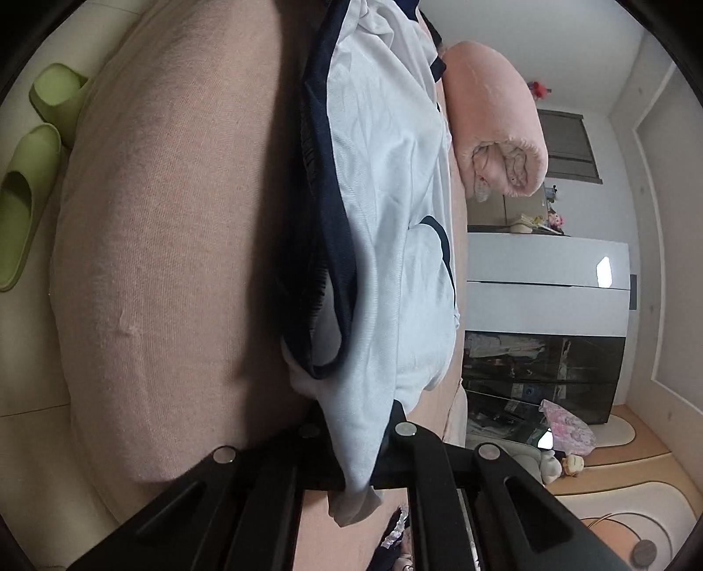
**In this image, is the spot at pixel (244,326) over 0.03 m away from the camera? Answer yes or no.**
yes

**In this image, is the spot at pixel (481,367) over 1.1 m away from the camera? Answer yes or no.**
yes

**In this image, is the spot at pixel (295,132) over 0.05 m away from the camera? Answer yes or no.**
yes

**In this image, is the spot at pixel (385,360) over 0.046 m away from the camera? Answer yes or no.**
yes

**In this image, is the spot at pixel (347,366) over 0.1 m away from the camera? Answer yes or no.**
no

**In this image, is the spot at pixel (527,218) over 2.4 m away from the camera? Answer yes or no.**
no

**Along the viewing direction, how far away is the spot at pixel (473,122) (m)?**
approx. 0.689 m

